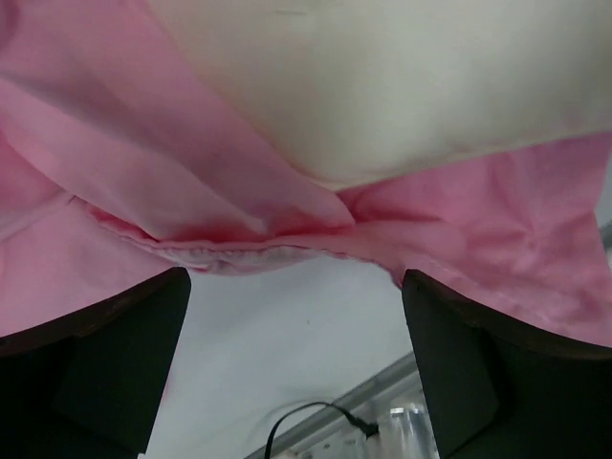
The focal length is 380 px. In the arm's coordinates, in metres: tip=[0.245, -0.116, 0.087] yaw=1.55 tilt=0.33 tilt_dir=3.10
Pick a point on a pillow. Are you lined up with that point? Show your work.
Pillow: pixel (402, 86)
Where the gripper would land: (297, 209)
Gap right in the picture ≈ 0.052 m
Gap up in the picture ≈ 0.059 m
Picture right, in the arm's axes = (cos(yaw), sin(yaw)) = (cos(1.55), sin(1.55)) = (0.021, 1.000)
Picture up, in the arm's axes = (-sin(yaw), cos(yaw)) = (-1.000, 0.021)
Move = gap right * picture right + gap up * picture up = 0.052 * (0.021, 1.000) + 0.059 * (-1.000, 0.021) = (-0.058, 0.053) m
New position = tip + move = (0.245, -0.116) + (-0.058, 0.053) = (0.187, -0.063) m
Length of the move = sqrt((-0.058)^2 + 0.053^2) = 0.079 m
Lined up (within 0.02 m)? 0.079 >= 0.02, so no
